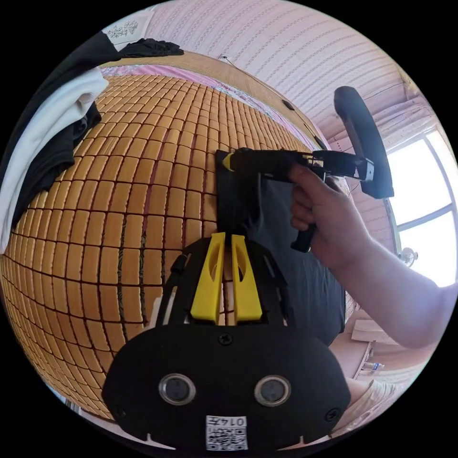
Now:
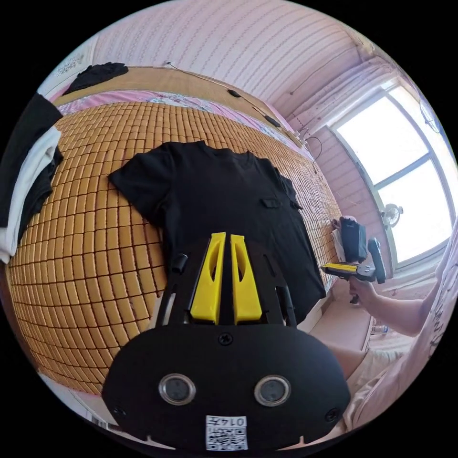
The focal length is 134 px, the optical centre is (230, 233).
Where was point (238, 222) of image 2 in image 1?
[302, 258]
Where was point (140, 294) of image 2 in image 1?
hidden
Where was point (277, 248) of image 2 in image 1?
[324, 288]
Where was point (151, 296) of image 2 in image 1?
hidden
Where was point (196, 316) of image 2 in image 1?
on the gripper
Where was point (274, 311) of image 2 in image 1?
on the gripper
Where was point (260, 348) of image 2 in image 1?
on the gripper
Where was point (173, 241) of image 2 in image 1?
hidden
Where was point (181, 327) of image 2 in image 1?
on the gripper
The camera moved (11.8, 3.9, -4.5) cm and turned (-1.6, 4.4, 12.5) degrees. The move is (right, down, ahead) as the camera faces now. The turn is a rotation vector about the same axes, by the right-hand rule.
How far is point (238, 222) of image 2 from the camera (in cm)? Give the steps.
Same point in image 1: (302, 258)
Lens distortion: too large to triangulate
Estimated depth ≈ 31.1 cm
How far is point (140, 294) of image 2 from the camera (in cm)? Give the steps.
Same point in image 1: hidden, so can't triangulate
Estimated depth ≈ 16.8 cm
